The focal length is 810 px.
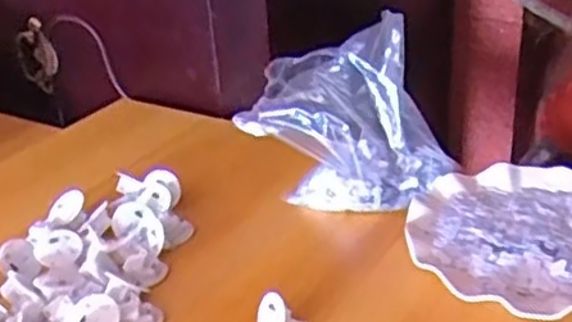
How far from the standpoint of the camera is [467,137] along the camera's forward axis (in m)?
1.328

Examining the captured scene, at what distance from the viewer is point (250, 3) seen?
789 mm

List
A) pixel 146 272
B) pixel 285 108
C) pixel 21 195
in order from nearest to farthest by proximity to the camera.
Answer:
pixel 146 272, pixel 285 108, pixel 21 195

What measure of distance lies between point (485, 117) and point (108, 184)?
0.753 meters

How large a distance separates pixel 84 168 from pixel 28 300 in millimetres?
245

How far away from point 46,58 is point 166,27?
0.655ft

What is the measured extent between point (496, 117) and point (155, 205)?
2.594 ft

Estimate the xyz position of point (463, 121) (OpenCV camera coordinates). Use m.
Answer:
(0.293, -0.066, 1.319)

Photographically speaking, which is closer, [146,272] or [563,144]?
[146,272]

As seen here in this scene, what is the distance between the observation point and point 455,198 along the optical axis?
63.3 centimetres

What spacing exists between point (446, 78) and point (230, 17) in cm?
59.0

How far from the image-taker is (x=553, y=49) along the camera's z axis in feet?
4.149

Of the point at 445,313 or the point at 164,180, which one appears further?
the point at 164,180

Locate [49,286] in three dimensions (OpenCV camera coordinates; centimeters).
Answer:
(-16.0, 8.5, 55.4)

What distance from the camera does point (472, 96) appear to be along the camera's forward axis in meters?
1.298

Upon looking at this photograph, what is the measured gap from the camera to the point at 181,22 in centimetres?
83.5

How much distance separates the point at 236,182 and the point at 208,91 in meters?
0.189

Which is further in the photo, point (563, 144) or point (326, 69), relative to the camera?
point (563, 144)

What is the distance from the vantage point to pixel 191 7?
2.695 ft

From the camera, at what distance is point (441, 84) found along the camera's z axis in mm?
1313

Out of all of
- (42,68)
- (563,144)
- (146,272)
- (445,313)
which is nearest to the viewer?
(445,313)

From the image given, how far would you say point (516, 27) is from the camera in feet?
3.989

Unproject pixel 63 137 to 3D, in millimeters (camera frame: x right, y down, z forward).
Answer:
(-232, -24, 860)
